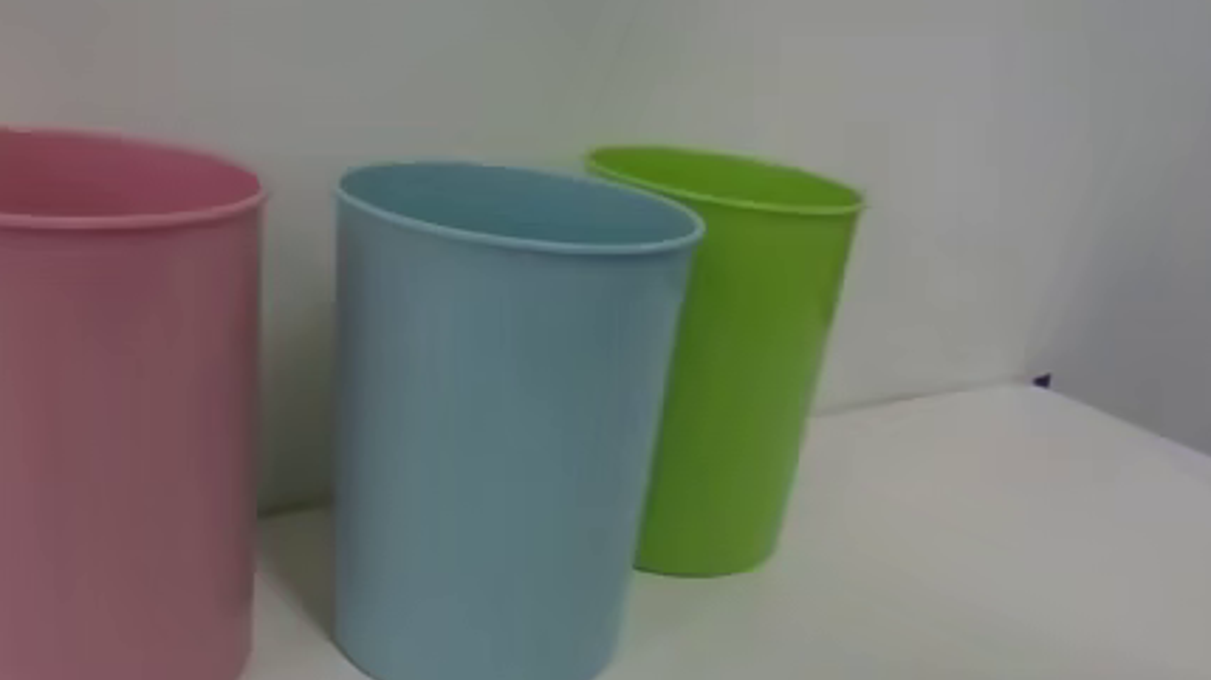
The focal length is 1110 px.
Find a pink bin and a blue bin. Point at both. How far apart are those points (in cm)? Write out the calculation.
Pink bin: pixel (97, 348), depth ≈ 38.5 cm
Blue bin: pixel (498, 385), depth ≈ 44.7 cm
Difference across the image ≈ 13.4 cm
Depth difference = 44.7 − 38.5 = 6.2 cm
Distance = √(difference across the image² + depth difference²) = √(13.4² + 6.2²) = 14.8 cm
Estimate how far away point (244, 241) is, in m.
0.418
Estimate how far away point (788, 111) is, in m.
0.745
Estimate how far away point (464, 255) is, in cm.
42.1
